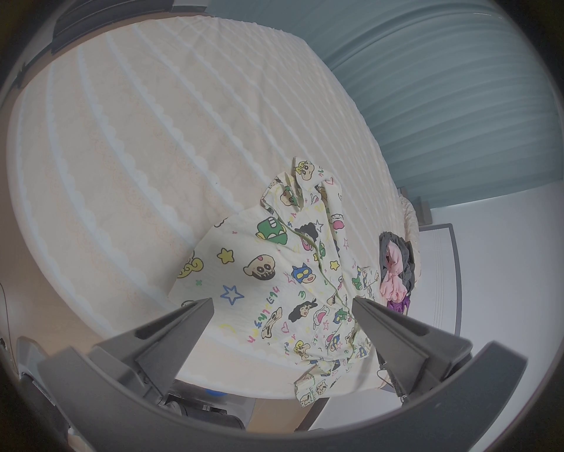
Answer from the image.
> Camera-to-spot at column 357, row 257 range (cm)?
42.5 centimetres.
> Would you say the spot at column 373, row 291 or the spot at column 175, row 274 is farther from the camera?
The spot at column 373, row 291.
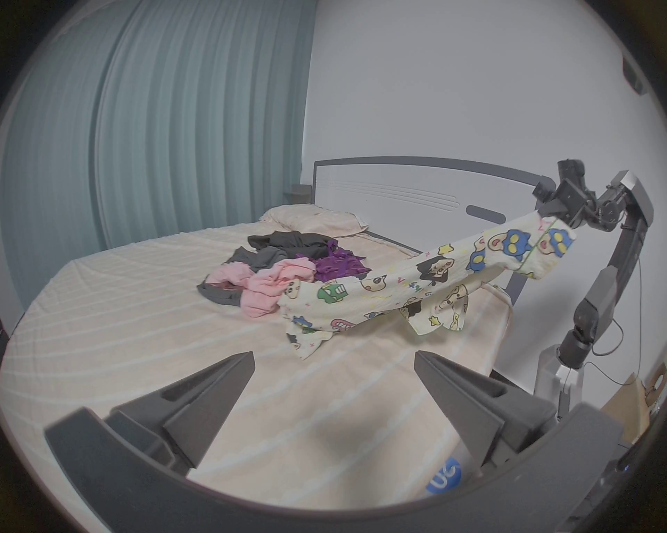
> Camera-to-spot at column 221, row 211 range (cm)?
130.4 centimetres.
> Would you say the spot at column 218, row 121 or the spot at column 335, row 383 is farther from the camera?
The spot at column 218, row 121.
